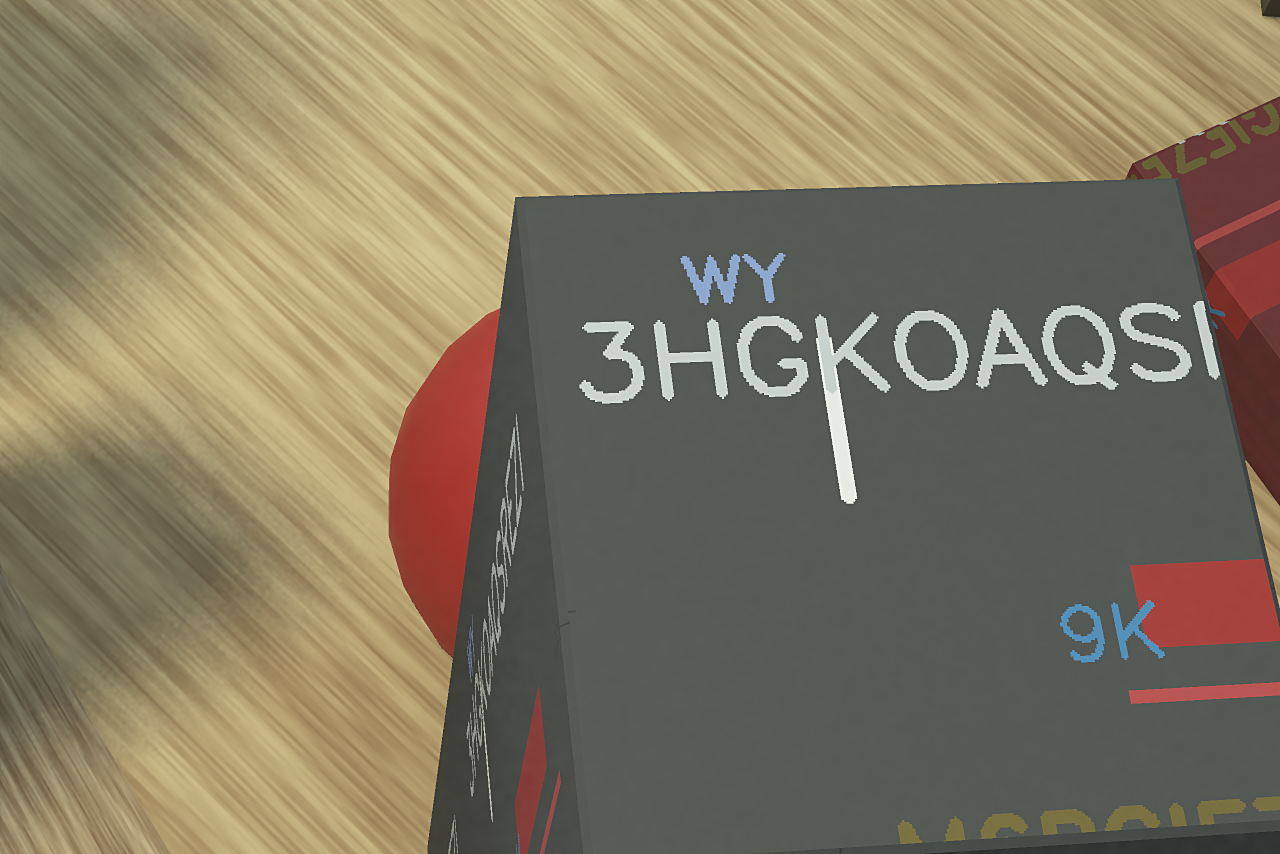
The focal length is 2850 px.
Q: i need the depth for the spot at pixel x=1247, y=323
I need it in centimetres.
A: About 49 centimetres.
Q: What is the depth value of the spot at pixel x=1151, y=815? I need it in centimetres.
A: 27 centimetres, roughly.
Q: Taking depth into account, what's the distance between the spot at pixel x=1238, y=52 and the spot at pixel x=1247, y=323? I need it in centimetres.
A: That's roughly 9 centimetres.
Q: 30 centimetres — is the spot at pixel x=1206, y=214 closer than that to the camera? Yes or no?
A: no
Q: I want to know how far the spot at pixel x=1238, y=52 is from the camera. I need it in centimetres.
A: Approximately 56 centimetres.
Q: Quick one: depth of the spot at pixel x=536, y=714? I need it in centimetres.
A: I'd say 29 centimetres.
